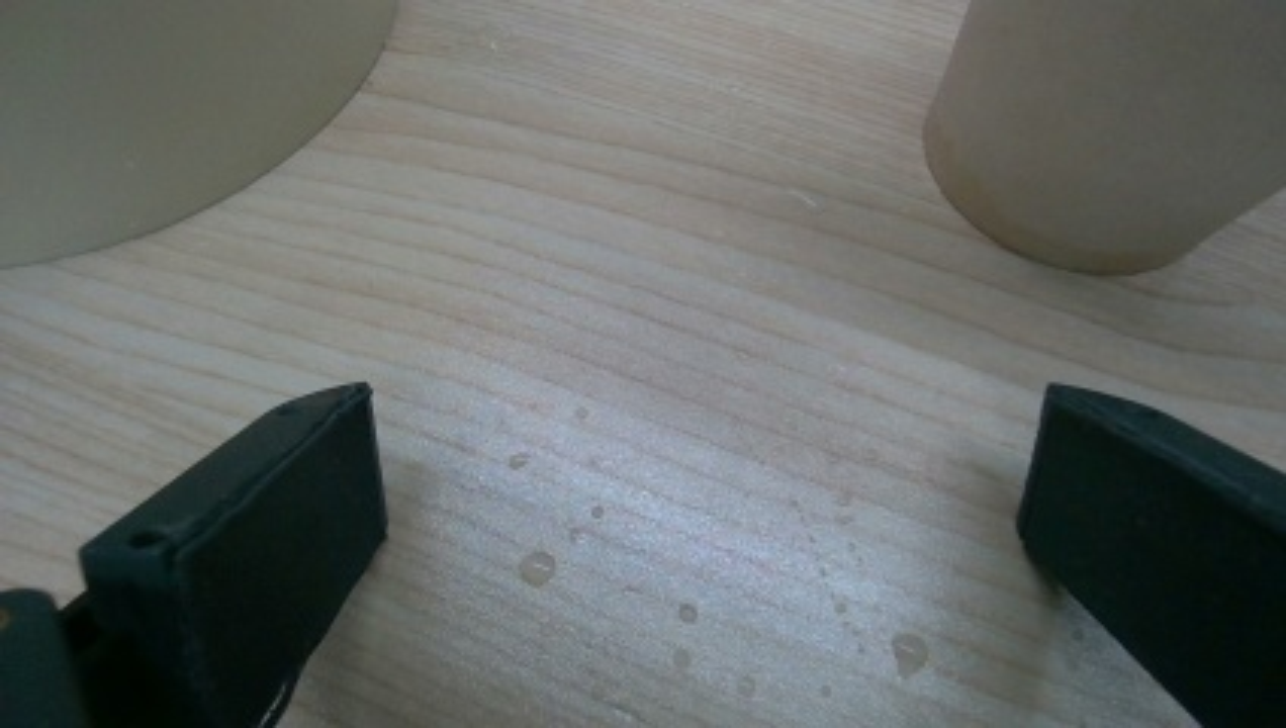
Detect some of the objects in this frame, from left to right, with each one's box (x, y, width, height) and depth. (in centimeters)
- beige round container: [0, 0, 394, 267]; 10.4 cm
- beige cup: [925, 0, 361, 273]; 9.5 cm

